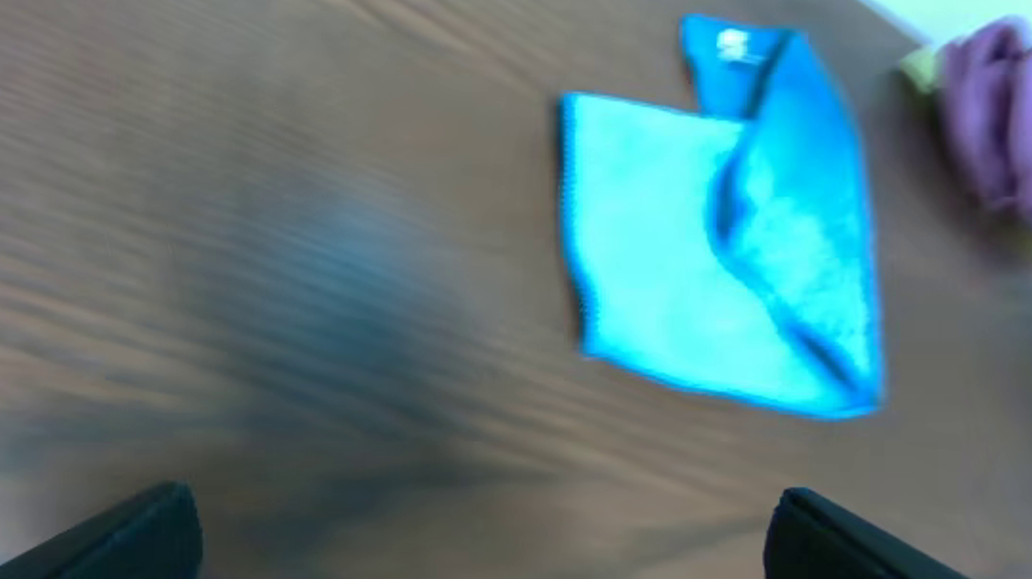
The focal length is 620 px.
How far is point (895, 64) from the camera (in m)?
0.57
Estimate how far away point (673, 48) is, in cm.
38.7
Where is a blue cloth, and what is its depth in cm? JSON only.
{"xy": [715, 222], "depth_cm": 30.8}
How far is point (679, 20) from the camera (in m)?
0.41
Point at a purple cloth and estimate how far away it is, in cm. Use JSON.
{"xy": [1013, 85], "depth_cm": 52.4}
